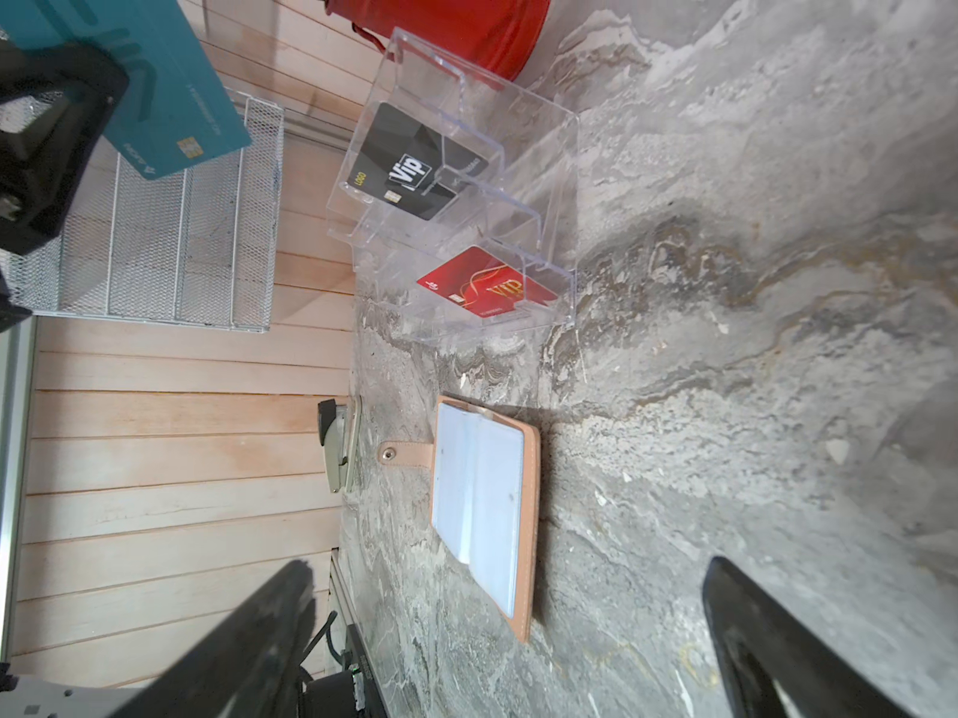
### End effector frame, image vertical: up or down toward the teal credit card at (144, 93)?
Go up to aim at the teal credit card at (144, 93).

### What's the move from fingertips to the red credit card at (487, 283), per gripper axis? No need to be exact.
It's 0 in to the left, 1 in up and 6 in forward.

### If the end effector travels 2 in straight along where it's pointed, does it stop short of the card holder at (487, 497)?
yes

### How far does the hand have to reach forward to get level with the black credit card at (415, 165)? No need to be exact.
7 in ahead.

### Say the depth of the teal credit card at (144, 93). No need to be exact.
It's 7 in away.

### left or right to line up w/ the teal credit card at (144, 93)?
It's left for the teal credit card at (144, 93).

### Is the target, the black credit card at (415, 165), left or right of where the fingers are?
That's left.

